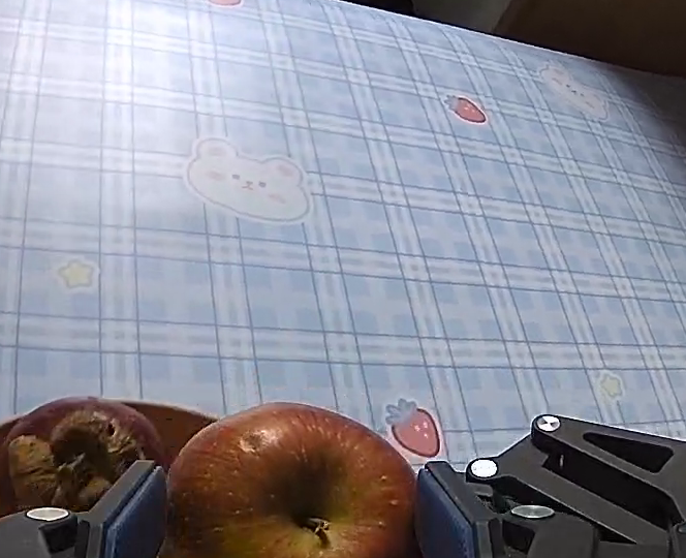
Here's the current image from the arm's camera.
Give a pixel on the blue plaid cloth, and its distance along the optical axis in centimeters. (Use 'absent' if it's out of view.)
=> column 149, row 176, 36 centimetres
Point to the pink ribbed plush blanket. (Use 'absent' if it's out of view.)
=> absent
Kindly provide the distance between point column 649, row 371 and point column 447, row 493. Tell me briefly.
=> Just about 33 centimetres.
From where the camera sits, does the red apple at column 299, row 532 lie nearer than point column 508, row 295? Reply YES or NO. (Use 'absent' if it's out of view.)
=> YES
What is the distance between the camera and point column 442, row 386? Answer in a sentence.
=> I'd say 36 centimetres.
